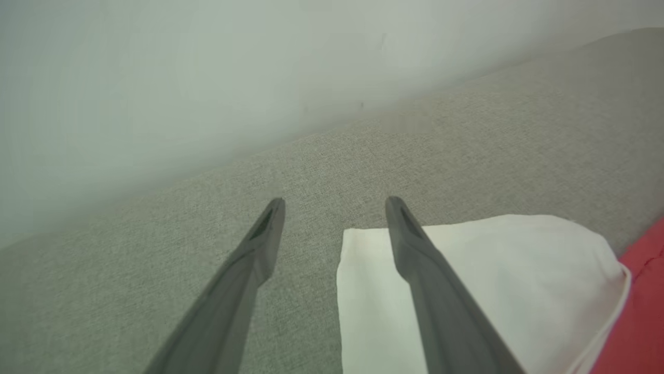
(1) Of the spot at pixel (576, 173) and the spot at pixel (542, 117), which one is farther from the camera?
Solution: the spot at pixel (542, 117)
(2) How far is the spot at pixel (342, 41) from where the picture was taken? Roughly is fine.
Solution: approximately 12 inches
(3) So how far away from us is the spot at pixel (548, 212) in this picture? Roughly is fine.
Solution: approximately 6 inches
(4) Find the distance between the spot at pixel (484, 85) and the camera. Roughly is fine.
Solution: approximately 11 inches
(5) Relative to the camera, is the spot at pixel (515, 76) farther off than the spot at pixel (294, 166)?
Solution: yes
(6) Please estimate how far the spot at pixel (515, 76) lies from the spot at pixel (542, 117). Roughly is fine.
Solution: approximately 3 inches
